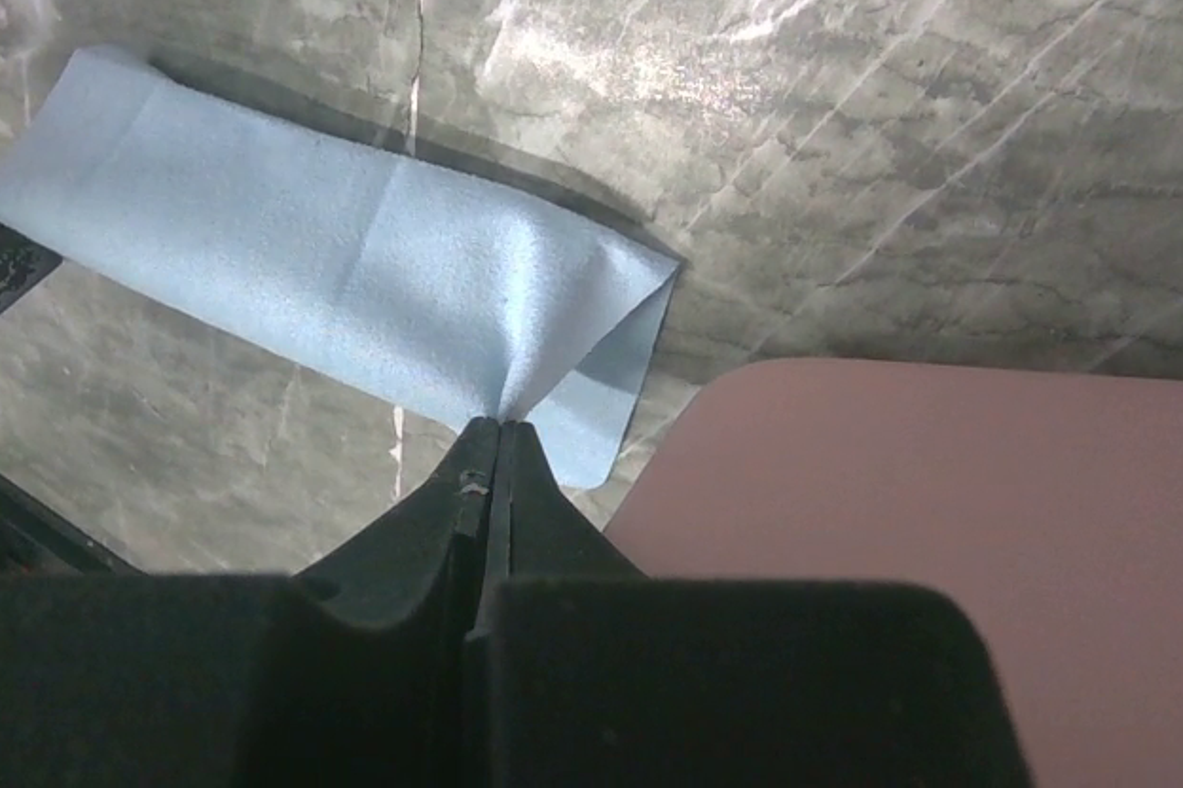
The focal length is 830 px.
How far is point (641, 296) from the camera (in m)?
0.15
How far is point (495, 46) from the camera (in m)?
0.14
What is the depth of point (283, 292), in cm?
15.5
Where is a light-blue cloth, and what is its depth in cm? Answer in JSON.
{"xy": [419, 281], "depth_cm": 15.0}
